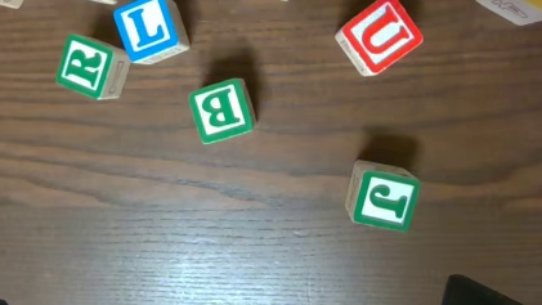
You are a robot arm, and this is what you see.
* **camera-to-spot at pixel column 485, row 66 distance (m):** 0.252
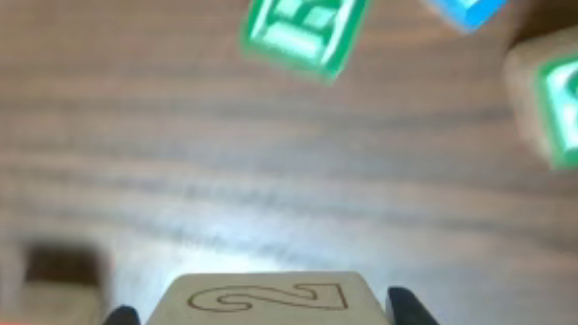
* **camera-to-spot at pixel column 458, row 127 distance (m):** 0.218
